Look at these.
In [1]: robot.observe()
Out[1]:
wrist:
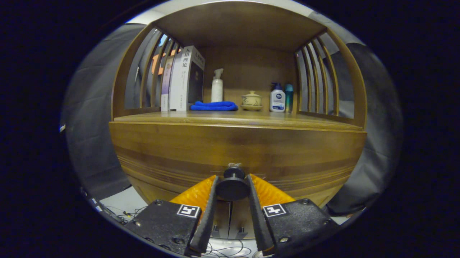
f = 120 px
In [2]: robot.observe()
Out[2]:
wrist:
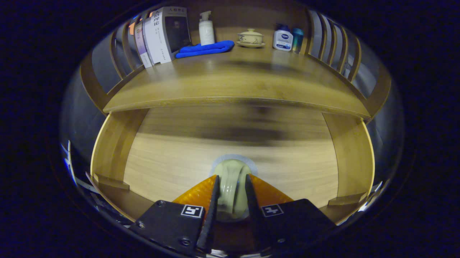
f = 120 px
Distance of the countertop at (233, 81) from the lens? Roughly 11.8 centimeters.
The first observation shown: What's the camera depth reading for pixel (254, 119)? Approximately 13.7 centimeters.
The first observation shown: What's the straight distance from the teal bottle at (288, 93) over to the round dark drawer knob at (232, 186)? They're about 46.8 centimeters apart.
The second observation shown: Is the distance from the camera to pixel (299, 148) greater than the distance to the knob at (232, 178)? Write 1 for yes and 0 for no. 1
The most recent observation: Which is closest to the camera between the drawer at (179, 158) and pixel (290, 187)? Looks like pixel (290, 187).
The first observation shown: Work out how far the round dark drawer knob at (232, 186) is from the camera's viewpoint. It's about 10.5 centimeters away.
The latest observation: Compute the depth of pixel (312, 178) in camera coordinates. It's about 15.2 centimeters away.
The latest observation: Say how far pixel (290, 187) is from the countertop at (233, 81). I get 19.4 centimeters.
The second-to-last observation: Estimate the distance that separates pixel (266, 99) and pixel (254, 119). Straight line: 37.1 centimeters.
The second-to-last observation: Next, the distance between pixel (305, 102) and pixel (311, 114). It comes to 8.3 centimeters.
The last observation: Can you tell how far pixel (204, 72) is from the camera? Roughly 13.8 centimeters from the viewpoint.
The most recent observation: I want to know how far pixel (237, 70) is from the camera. Looks like 14.0 centimeters.
